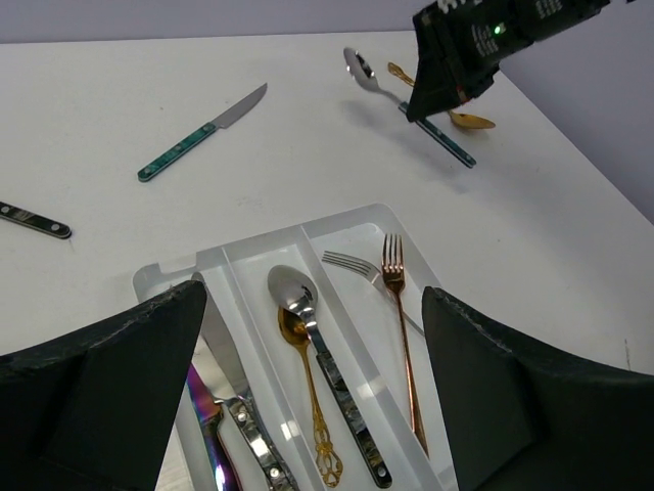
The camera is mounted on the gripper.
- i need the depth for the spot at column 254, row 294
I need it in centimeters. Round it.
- 38 centimeters
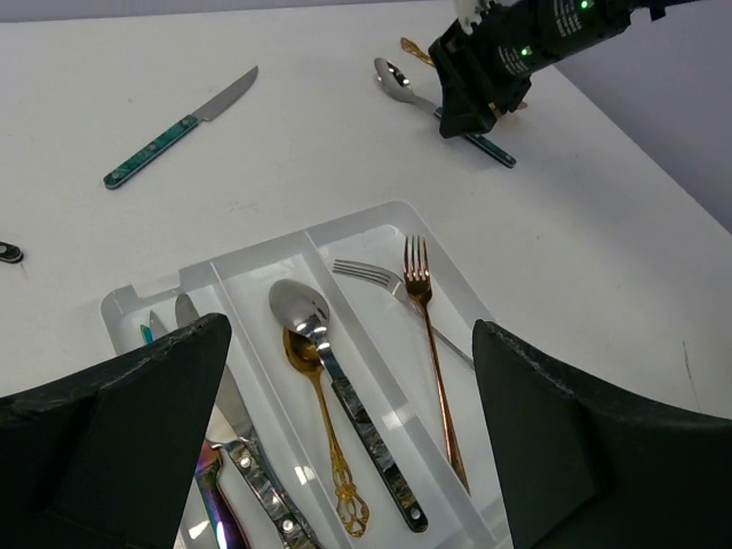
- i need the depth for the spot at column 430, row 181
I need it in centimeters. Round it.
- 49 centimeters
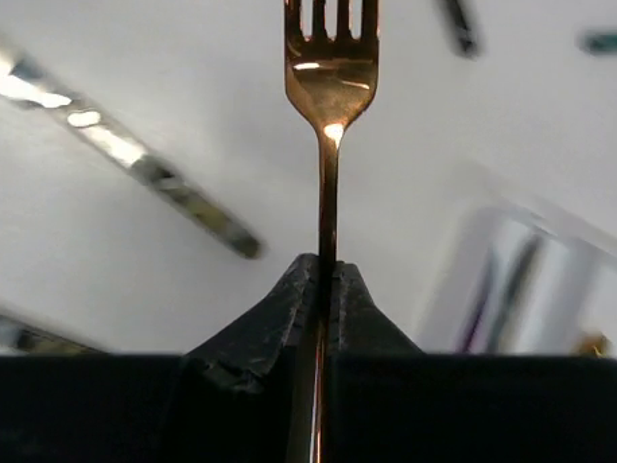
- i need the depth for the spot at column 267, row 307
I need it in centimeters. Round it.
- 10 centimeters
